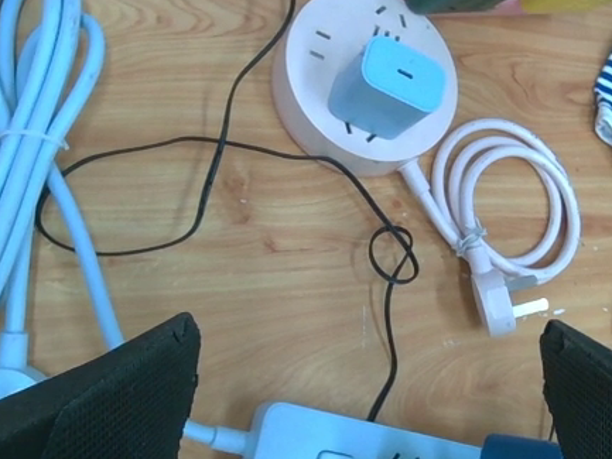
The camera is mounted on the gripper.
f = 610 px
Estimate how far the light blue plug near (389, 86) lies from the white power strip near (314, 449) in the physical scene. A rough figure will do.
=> The real-world distance between the white power strip near (314, 449) and the light blue plug near (389, 86) is approximately 0.17 m.
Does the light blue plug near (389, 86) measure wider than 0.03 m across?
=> yes
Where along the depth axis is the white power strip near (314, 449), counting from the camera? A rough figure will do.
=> Seen from the camera, the white power strip near (314, 449) lies at a depth of 0.28 m.
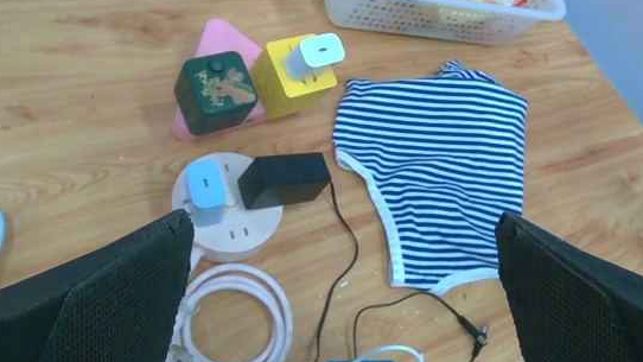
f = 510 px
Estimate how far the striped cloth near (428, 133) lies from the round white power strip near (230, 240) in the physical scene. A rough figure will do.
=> The real-world distance between the round white power strip near (230, 240) and the striped cloth near (428, 133) is approximately 0.27 m.
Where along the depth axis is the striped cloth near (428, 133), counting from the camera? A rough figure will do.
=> Seen from the camera, the striped cloth near (428, 133) lies at a depth of 0.60 m.
